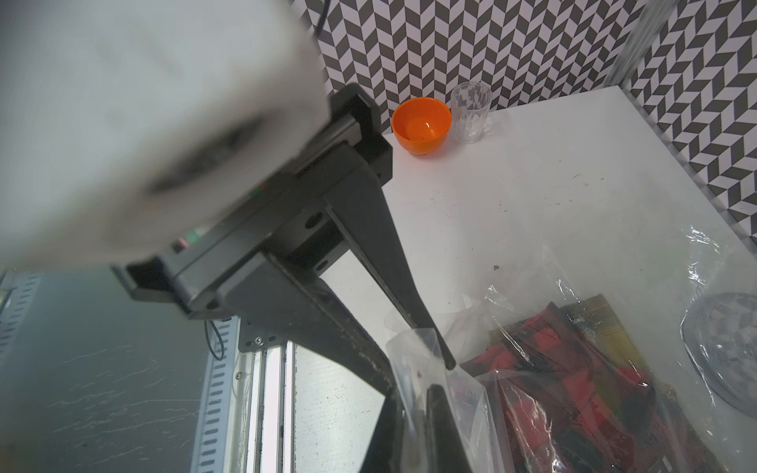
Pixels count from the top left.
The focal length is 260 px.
Question: I need the width of the orange cup. In cm, please. Answer in JSON.
Answer: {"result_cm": 11.5}

Question: What is the depth value of the orange cup in cm? Answer in JSON.
Answer: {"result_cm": 55.5}

